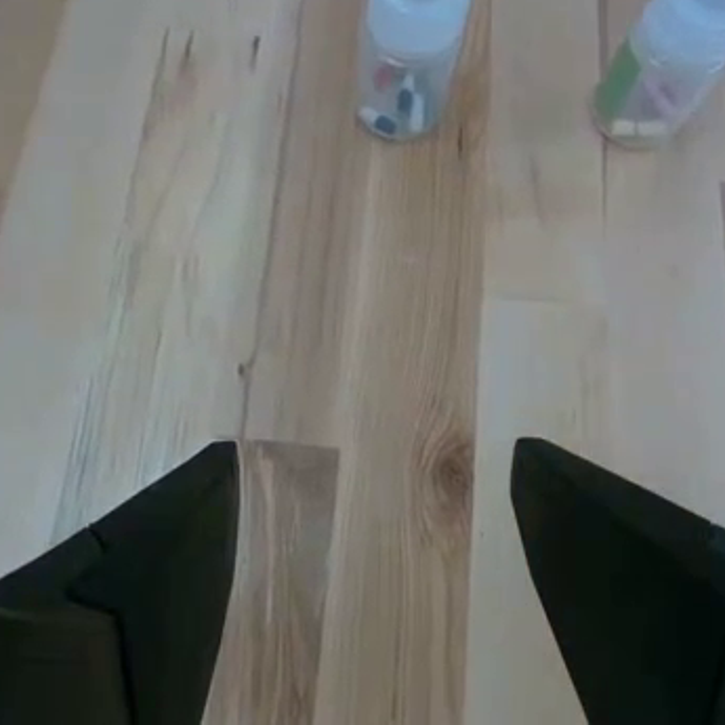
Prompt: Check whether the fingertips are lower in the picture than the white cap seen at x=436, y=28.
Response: yes

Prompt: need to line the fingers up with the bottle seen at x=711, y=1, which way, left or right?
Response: right

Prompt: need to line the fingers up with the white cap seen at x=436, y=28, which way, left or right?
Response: right

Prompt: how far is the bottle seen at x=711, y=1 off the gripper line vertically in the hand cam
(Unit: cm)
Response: 8.7 cm up

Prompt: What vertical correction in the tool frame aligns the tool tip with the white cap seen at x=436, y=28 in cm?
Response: 7.9 cm up

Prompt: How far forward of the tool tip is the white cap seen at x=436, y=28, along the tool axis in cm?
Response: 13.6 cm

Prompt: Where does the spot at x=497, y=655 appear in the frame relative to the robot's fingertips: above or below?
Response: below

